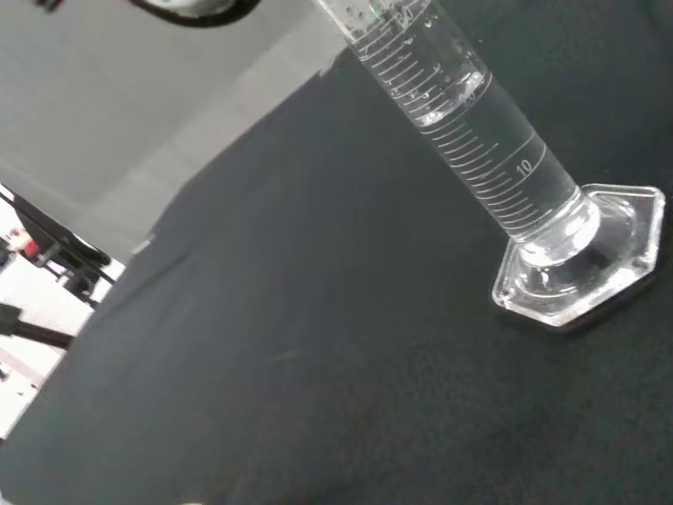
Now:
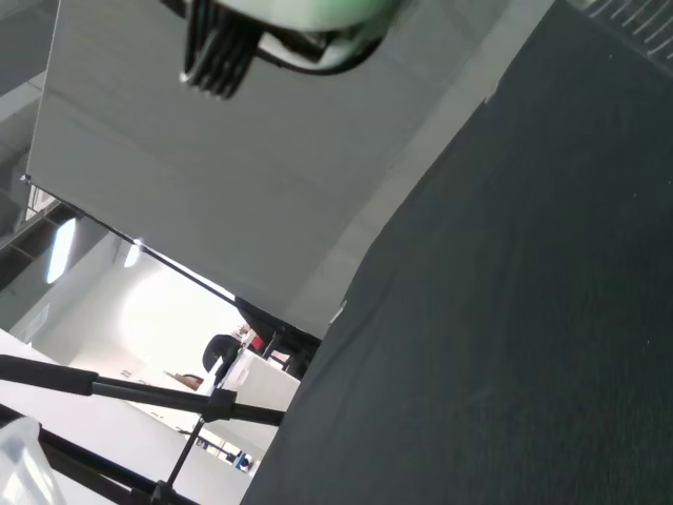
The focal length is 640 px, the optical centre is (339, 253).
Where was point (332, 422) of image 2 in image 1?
[132, 355]
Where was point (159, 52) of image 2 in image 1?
out of view
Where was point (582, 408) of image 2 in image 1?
[361, 381]
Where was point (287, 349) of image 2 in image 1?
[66, 262]
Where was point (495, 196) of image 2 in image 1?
[319, 179]
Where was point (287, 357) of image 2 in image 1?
[64, 269]
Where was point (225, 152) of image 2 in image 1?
[33, 39]
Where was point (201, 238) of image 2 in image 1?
out of view
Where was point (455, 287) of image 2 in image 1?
[272, 255]
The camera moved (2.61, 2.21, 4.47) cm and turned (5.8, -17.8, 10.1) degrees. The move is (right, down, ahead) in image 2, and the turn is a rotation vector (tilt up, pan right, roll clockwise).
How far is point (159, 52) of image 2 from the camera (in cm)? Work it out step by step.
Match in image 1: out of view, so can't triangulate
Estimated depth ≈ 182.0 cm
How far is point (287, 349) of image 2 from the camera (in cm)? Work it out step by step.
Match in image 1: (66, 262)
Lens distortion: small
Without the rotation = (66, 262) rotated by (-5.8, 17.8, -10.1) degrees = (288, 352)
Shift in y = 352 - 349 = 3 px, too small to triangulate
Estimated depth ≈ 377.1 cm
